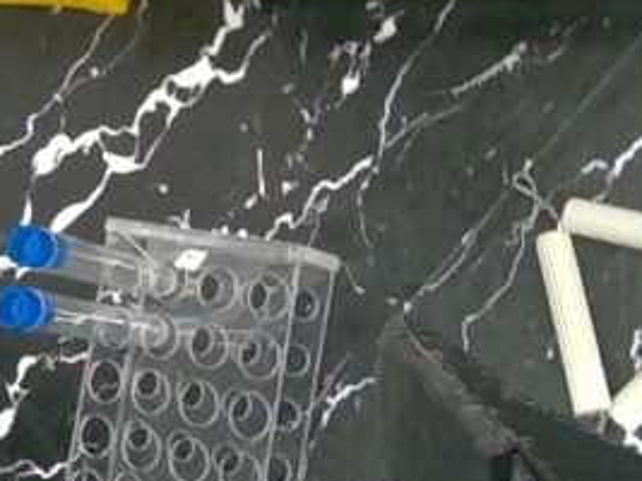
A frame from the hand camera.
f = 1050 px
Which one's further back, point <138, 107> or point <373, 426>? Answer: Point <138, 107>.
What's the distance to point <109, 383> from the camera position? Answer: 15.2 inches.
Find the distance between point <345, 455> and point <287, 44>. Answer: 5.8 inches.
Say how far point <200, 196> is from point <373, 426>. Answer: 4.2 inches.
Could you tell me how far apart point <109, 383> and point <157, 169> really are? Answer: 3.3 inches.
